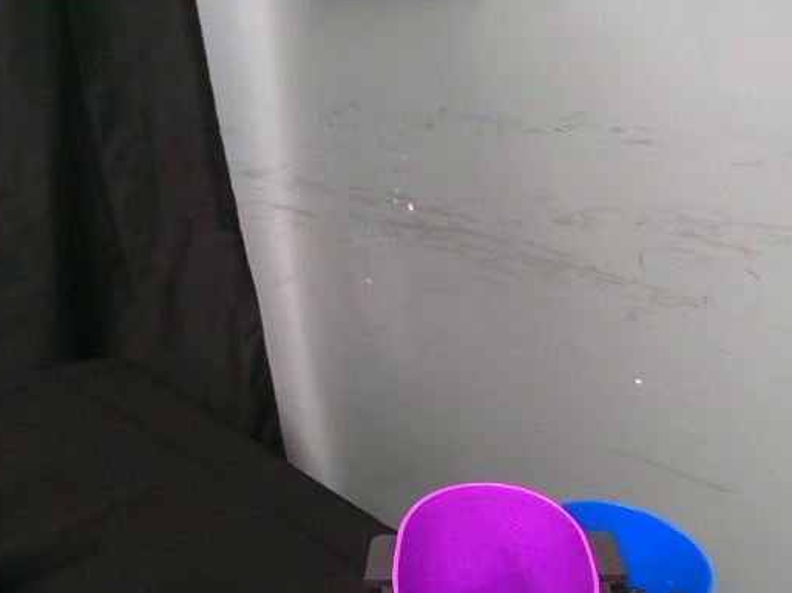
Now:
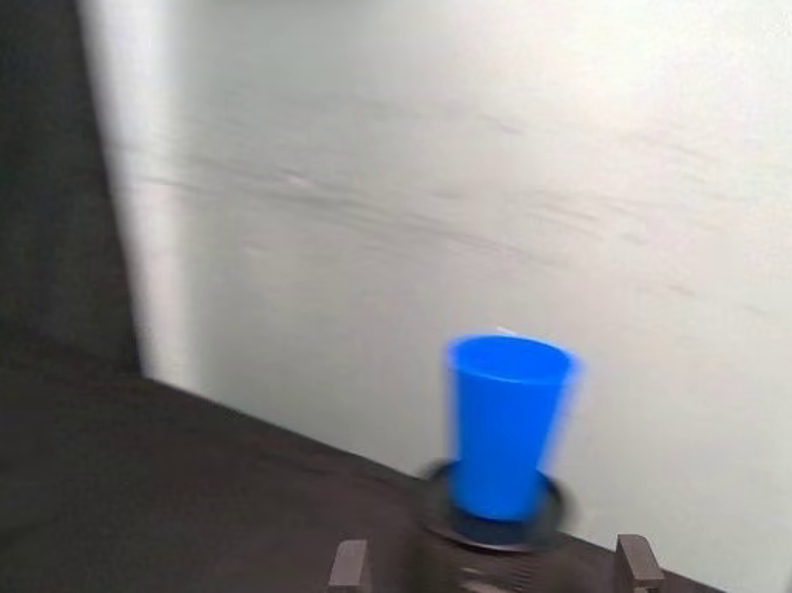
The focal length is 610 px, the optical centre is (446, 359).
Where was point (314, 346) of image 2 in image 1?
[430, 381]
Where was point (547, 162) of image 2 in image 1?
[694, 181]
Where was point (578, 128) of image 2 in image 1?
[736, 137]
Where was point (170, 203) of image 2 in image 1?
[290, 229]
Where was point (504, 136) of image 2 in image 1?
[638, 150]
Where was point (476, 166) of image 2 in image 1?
[604, 187]
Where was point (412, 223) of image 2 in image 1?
[531, 253]
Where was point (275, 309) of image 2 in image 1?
[391, 340]
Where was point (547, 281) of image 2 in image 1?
[694, 327]
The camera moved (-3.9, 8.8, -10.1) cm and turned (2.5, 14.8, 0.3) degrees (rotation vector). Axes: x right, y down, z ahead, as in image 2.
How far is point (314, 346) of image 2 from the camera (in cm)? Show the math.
In image 1: (430, 381)
Lens distortion: small
With the camera's turn undone = (430, 381) rotated by (-2.5, -14.8, -0.3) degrees = (268, 410)
Disparity in y = 410 - 346 = 64 px
Pixels from centre = 410 - 359 = 51 px
Depth = (focal length * move down - pixels from centre * move ahead) / disparity = (610 * 8.8 - 51 * (-10.1)) / 64 = (5368 - (-515.1)) / 64 = 5883.1 / 64 = 91.9 cm
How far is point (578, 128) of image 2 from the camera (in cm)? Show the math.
In image 1: (736, 137)
Lens distortion: small
With the camera's turn undone = (736, 137) rotated by (-2.5, -14.8, -0.3) degrees = (557, 182)
Disparity in y = 182 - 128 = 54 px
Pixels from centre = 182 - 359 = -177 px
Depth = (focal length * move down - pixels from centre * move ahead) / disparity = (610 * 8.8 - (-177) * (-10.1)) / 54 = (5368 - 1787.7) / 54 = 3580.3 / 54 = 66.3 cm
